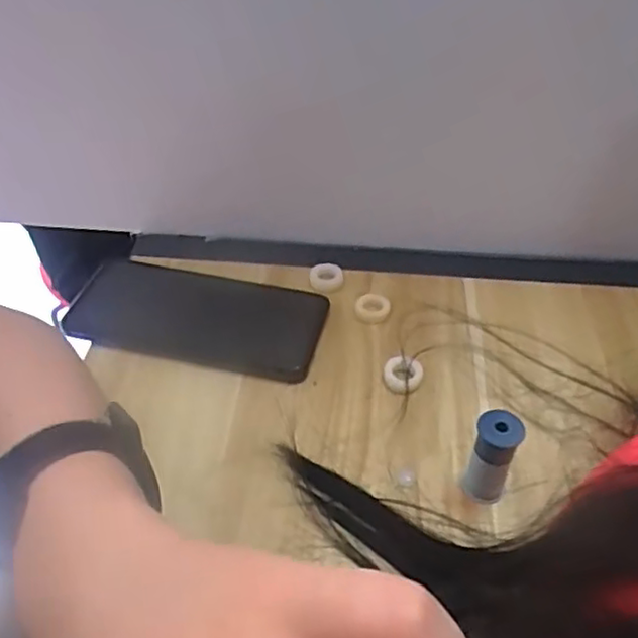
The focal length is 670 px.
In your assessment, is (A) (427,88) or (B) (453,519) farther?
(B) (453,519)

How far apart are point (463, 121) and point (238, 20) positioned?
0.145m

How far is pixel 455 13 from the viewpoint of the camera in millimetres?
239

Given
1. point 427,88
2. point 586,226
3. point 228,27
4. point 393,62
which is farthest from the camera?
point 586,226

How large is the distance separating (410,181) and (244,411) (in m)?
0.165

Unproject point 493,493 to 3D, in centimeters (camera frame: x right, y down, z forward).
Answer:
(8.8, 8.8, 34.0)

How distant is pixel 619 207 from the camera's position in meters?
0.434

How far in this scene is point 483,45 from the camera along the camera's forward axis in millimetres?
271

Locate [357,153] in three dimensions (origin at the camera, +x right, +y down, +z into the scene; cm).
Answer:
(2.0, -8.6, 35.0)

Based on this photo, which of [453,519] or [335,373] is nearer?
[453,519]

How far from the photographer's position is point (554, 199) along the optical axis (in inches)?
16.70

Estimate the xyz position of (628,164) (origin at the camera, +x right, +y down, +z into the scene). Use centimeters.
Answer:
(18.5, -9.3, 40.1)

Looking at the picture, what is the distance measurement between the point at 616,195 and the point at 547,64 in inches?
5.97

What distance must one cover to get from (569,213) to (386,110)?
0.190m

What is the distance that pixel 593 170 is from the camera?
15.77 inches

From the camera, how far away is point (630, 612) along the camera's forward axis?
9.00 inches

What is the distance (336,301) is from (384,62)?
0.210 meters

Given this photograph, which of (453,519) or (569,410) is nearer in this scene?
(453,519)

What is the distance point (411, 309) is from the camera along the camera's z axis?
44.7 cm

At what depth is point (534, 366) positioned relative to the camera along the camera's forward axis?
0.415 metres

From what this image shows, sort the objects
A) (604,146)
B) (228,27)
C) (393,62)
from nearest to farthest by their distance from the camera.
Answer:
(228,27)
(393,62)
(604,146)

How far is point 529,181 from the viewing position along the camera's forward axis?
406mm

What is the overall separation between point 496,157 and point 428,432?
15.9cm
